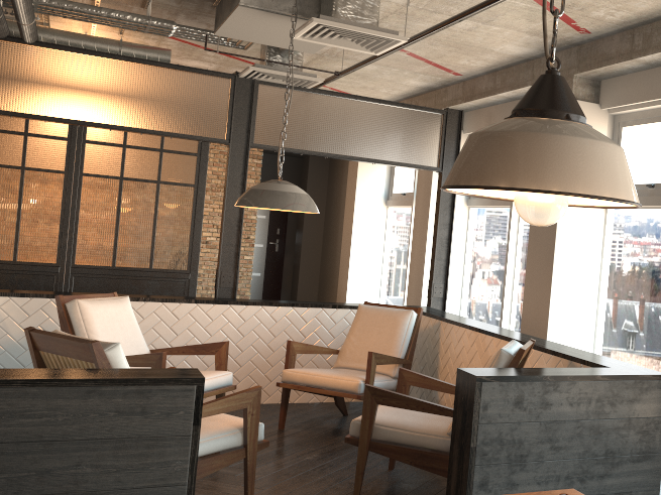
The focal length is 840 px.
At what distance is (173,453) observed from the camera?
3.65 m

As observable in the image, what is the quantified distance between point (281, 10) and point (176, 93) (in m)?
2.09

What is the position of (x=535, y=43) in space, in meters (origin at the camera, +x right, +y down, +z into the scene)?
(1.61, -1.65, 6.62)

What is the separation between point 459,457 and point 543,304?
2782 mm

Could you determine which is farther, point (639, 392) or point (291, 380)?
point (291, 380)

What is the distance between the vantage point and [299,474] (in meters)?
5.23

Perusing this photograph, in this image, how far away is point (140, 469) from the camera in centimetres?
362

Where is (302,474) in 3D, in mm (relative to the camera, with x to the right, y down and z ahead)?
(-142, 1345, 5234)

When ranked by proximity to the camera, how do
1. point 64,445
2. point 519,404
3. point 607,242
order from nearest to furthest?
point 64,445, point 519,404, point 607,242

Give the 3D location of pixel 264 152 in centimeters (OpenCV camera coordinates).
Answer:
(-103, -161, 1521)

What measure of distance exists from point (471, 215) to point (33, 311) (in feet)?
14.4

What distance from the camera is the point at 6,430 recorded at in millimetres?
3506

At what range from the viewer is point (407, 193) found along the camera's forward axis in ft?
37.4

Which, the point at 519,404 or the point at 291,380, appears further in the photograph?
the point at 291,380

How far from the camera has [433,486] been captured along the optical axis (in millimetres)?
4996

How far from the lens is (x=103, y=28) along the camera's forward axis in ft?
28.0

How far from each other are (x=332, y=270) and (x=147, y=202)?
5.52 metres

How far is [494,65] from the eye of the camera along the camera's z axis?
25.1 ft

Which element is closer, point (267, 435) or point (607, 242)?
point (267, 435)

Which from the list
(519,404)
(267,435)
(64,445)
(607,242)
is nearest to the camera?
(64,445)

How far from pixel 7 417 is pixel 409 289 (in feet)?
21.0

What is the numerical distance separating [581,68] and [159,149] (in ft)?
13.8

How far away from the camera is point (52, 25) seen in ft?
28.7
